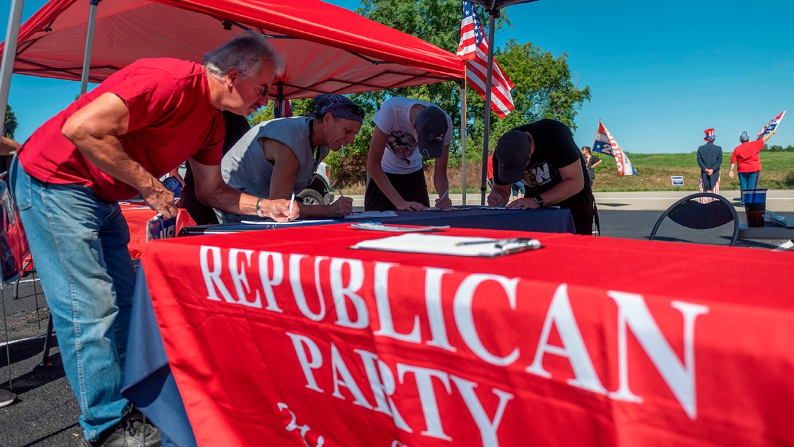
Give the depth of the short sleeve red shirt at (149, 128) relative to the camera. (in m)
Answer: 2.032 m
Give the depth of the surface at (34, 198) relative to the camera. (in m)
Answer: 2.030 m
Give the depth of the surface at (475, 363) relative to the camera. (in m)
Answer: 1.349 m
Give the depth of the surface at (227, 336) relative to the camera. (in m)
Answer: 1.707 m
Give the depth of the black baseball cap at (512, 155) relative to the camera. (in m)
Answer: 3.197 m
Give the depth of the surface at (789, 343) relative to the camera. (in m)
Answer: 1.078 m
